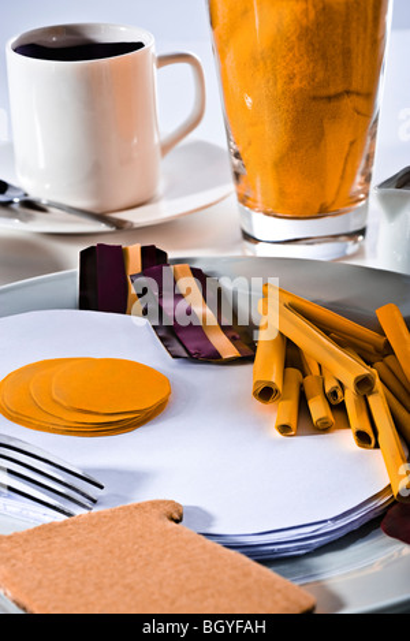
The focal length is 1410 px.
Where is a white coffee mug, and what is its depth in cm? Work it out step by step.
Pixel: (92, 115)
Edge pixels: (64, 25), (119, 209)
Apparent size = √((119 − 64)² + (209 − 25)²) = 192 px
True size ≈ 10.3 cm
Depth = focal length × true size / apparent size = 1410 × 10.3 / 192 = 75.6 cm
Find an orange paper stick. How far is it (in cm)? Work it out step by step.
Pixel: (328, 319)
Edge pixels: (264, 287), (387, 346)
Apparent size = √((387 − 264)² + (346 − 287)²) = 136 px
True size ≈ 6.2 cm
Depth = focal length × true size / apparent size = 1410 × 6.2 / 136 = 64.3 cm
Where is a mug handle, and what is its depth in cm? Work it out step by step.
Pixel: (197, 100)
Edge pixels: (170, 151), (187, 53)
Apparent size = √((187 − 170)² + (151 − 53)²) = 99 px
True size ≈ 5.8 cm
Depth = focal length × true size / apparent size = 1410 × 5.8 / 99 = 82.6 cm
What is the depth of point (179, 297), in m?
0.68
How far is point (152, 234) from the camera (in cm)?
78.0
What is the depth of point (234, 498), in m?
0.56
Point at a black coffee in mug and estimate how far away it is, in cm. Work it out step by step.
Pixel: (78, 51)
Edge pixels: (17, 52), (141, 48)
Apparent size = √((141 − 17)² + (52 − 48)²) = 124 px
True size ≈ 6.9 cm
Depth = focal length × true size / apparent size = 1410 × 6.9 / 124 = 78.5 cm
